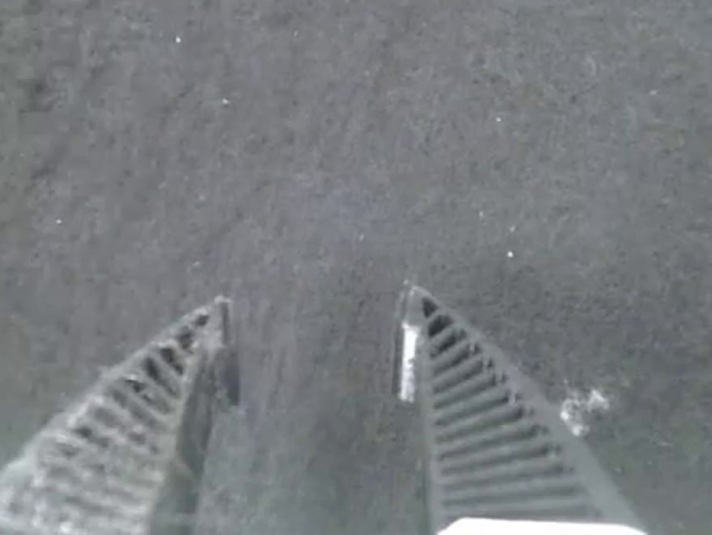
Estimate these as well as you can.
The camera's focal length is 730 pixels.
Quick one: depth of the point at (201,193)? 15.5 cm
Any idea how far the point at (488,235) is from the point at (92,369)? 8.7 cm
How far into the scene is the point at (575,338), counting from the camera? 15.5 cm
How far is the point at (307,437) located from the point at (575,338)? 5.8 cm
Any idea how far the point at (281,125) is from the point at (201,193)? 2.3 cm
i need the depth for the point at (488,235) 15.7 cm
How far away from the viewer does the point at (128,88) sit? 15.7 cm
